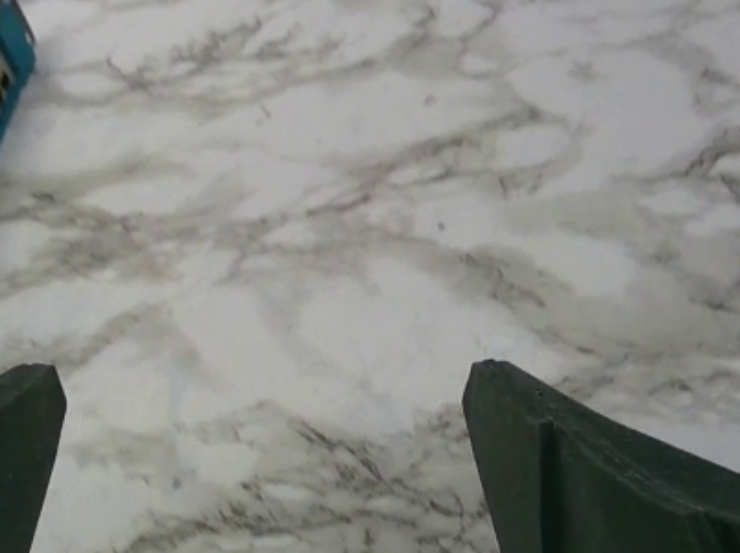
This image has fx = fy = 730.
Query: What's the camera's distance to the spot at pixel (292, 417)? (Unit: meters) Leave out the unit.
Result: 0.280
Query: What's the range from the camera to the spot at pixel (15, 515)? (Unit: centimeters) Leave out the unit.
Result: 11.8
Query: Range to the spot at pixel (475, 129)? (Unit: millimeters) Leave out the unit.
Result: 367
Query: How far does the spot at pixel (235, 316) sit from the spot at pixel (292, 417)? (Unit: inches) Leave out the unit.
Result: 2.2
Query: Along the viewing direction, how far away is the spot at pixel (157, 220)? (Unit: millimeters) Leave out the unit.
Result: 348
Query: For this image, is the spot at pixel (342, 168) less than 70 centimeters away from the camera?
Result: yep
